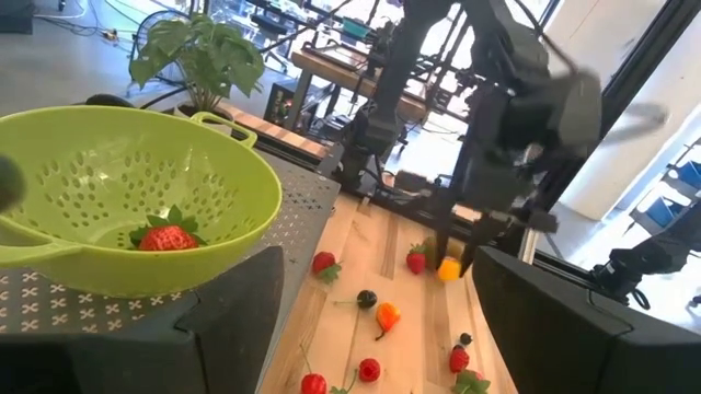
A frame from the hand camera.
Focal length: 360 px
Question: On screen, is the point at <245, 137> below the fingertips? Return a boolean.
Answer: false

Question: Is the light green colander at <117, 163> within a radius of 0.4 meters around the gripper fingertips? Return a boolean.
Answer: true

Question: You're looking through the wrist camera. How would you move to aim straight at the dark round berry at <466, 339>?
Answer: right by 0.139 meters; down by 0.278 meters

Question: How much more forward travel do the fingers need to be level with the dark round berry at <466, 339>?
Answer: about 0.281 meters

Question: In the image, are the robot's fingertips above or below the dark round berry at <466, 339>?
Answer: above

